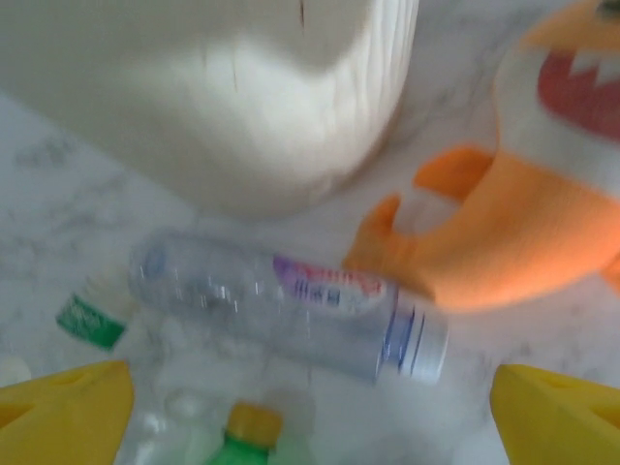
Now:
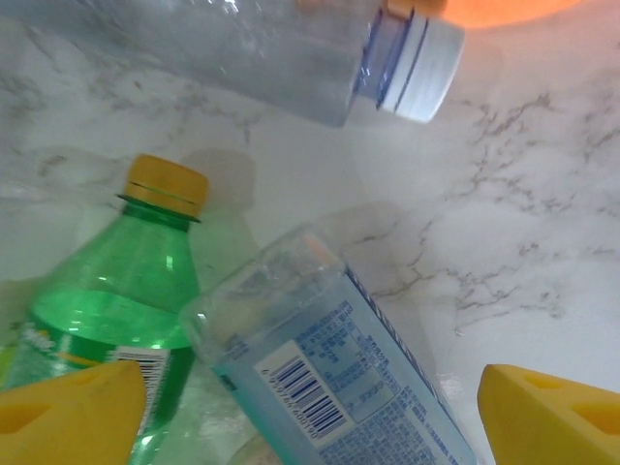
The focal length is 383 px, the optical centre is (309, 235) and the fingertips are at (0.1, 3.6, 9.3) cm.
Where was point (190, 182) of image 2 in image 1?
[270, 422]
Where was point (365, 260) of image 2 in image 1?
out of view
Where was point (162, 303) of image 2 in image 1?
out of view
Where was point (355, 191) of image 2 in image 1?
[388, 427]
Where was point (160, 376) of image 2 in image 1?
out of view
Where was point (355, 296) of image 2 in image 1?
out of view
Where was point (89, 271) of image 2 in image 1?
out of view
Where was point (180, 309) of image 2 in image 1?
out of view
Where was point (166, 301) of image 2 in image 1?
out of view
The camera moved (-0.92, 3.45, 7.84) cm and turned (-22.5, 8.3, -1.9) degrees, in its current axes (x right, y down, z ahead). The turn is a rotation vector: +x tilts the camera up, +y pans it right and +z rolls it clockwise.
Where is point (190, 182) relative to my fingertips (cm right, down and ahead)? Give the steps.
Match in image 1: (270, 422)
Lens distortion: small
Corrected for the turn = (270, 422) rotated by (22.5, -8.3, 1.9) degrees = (216, 259)
Shift in y = 259 - 182 = 77 px
Pixels from centre = 259 - 235 = 24 px
Depth = (focal length * move down - pixels from centre * move ahead) / shift = (383 * 3.45 - 24 * 7.84) / 77 = (1321.35 - 188.16) / 77 = 1133.19 / 77 = 14.7 cm
Right of the camera = (x - centre x) * depth / focal length = (190 - 309) * 14.7 / 383 = -4.6 cm
Down from the camera = (y - centre y) * depth / focal length = (182 - 235) * 14.7 / 383 = -2.0 cm
Offset = (right, down, depth) - fingertips = (-4.6, -2.0, 14.7) - (0.1, 3.6, 9.3) = (-4.7, -5.6, 5.4) cm
Between the fingers? no
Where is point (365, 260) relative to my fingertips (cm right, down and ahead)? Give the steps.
Match in image 1: out of view, so can't triangulate
Estimated depth ~ 16.7 cm
Right of the camera = (x - centre x) * depth / focal length = (365 - 309) * 16.7 / 383 = 2.4 cm
Down from the camera = (y - centre y) * depth / focal length = (260 - 235) * 16.7 / 383 = 1.1 cm
Offset = (right, down, depth) - fingertips = (2.4, 1.1, 16.7) - (0.1, 3.6, 9.3) = (2.3, -2.5, 7.4) cm
Between the fingers? no
